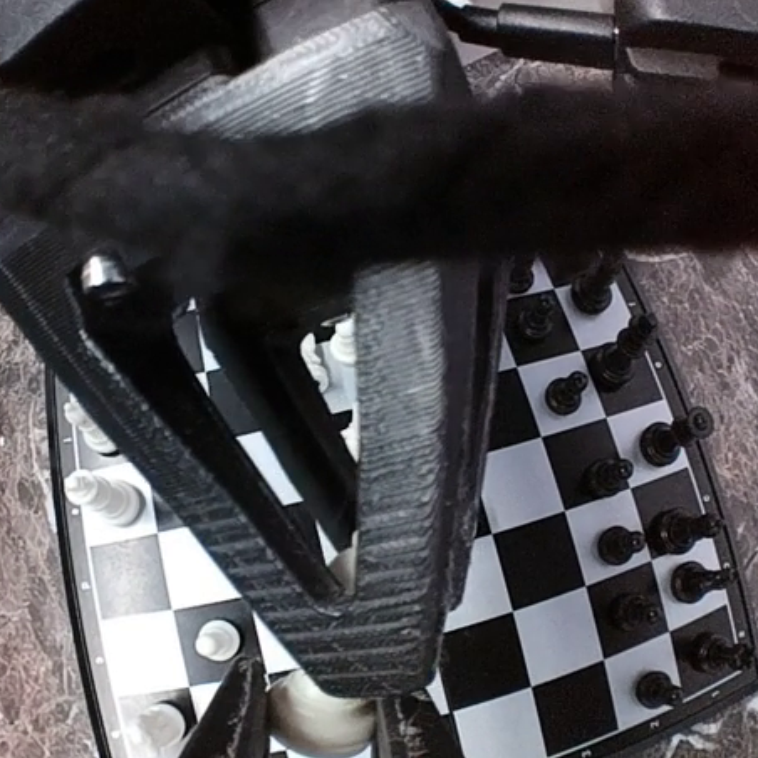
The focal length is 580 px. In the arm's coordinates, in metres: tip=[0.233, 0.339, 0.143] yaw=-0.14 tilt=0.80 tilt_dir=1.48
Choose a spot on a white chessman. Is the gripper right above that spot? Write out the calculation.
White chessman: at (321, 725)
Spot straight below the gripper: (320, 682)
Gap right in the image ~ 0.001 m
Gap up in the image ~ -0.005 m
Image right, in the arm's axes = (cos(yaw), sin(yaw)) = (cos(-0.14), sin(-0.14)) = (0.990, -0.140)
Image up, in the arm's axes = (-sin(yaw), cos(yaw)) = (0.140, 0.990)
Move = gap right * image right + gap up * image up = 0.001 * (0.990, -0.140) + (-0.005) * (0.140, 0.990) = (0.000, -0.005) m
New position = tip + move = (0.233, 0.339) + (0.000, -0.005) = (0.233, 0.334) m
Length of the move = sqrt(0.000**2 + (-0.005)**2) = 0.005 m
Lined up (within 0.02 m)? 0.005 < 0.02, so yes
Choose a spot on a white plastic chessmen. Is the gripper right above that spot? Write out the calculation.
White plastic chessmen: at (220, 639)
Spot straight below the gripper: (320, 682)
Gap right in the image ~ -0.042 m
Gap up in the image ~ -0.001 m
Image right, in the arm's axes = (cos(yaw), sin(yaw)) = (cos(-0.14), sin(-0.14)) = (0.990, -0.140)
Image up, in the arm's axes = (-sin(yaw), cos(yaw)) = (0.140, 0.990)
Move = gap right * image right + gap up * image up = -0.042 * (0.990, -0.140) + (-0.001) * (0.140, 0.990) = (-0.042, 0.005) m
New position = tip + move = (0.233, 0.339) + (-0.042, 0.005) = (0.191, 0.344) m
Length of the move = sqrt((-0.042)**2 + 0.005**2) = 0.042 m
Lined up (within 0.02 m)? 0.042 >= 0.02, so no
